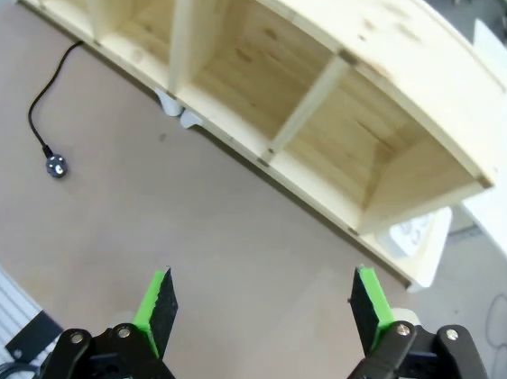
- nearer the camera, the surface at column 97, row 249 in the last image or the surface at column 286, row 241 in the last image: surface at column 97, row 249 in the last image
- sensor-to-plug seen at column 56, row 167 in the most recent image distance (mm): 450
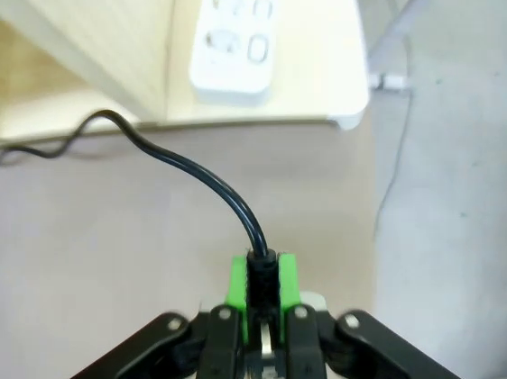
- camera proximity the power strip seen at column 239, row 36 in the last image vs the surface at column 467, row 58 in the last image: power strip seen at column 239, row 36 in the last image
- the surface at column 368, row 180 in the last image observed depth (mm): 349
